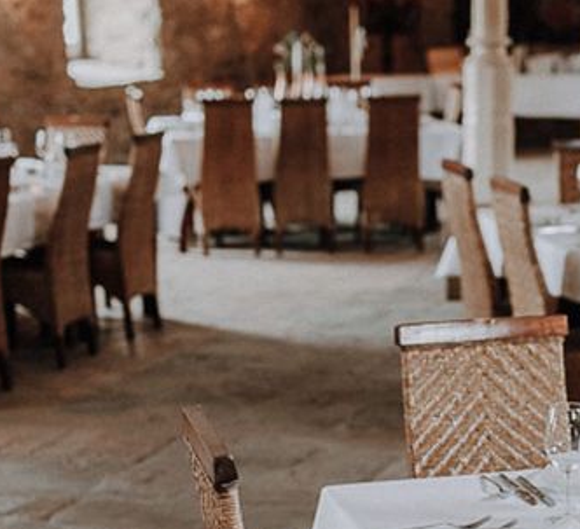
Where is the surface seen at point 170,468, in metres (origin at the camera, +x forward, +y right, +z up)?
(5.55, -0.42, -0.72)

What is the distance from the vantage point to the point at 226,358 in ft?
23.6

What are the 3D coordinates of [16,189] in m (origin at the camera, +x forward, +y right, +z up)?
(7.24, -1.24, 0.34)

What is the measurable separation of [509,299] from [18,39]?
6.96m

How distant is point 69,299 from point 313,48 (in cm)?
499

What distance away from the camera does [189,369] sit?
23.0 feet

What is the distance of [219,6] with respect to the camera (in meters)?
14.7

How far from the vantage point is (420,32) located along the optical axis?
55.2 feet

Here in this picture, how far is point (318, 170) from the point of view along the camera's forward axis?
9.86m

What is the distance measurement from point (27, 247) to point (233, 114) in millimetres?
2715

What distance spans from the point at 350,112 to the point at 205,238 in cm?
150

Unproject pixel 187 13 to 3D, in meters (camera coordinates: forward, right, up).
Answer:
(14.24, -0.92, 2.28)

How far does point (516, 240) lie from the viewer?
534 centimetres

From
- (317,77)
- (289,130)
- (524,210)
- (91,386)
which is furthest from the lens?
(317,77)

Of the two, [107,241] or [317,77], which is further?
[317,77]

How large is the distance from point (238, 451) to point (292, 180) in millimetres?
4350

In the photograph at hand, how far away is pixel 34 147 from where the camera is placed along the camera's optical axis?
12.4 metres

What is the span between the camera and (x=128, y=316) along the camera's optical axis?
24.9 ft

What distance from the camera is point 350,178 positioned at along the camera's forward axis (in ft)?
33.8

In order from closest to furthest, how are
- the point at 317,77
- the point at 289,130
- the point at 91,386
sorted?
the point at 91,386 < the point at 289,130 < the point at 317,77

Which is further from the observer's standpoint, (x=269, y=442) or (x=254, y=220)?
(x=254, y=220)

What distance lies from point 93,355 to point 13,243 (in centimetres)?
70

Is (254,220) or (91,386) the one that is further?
(254,220)
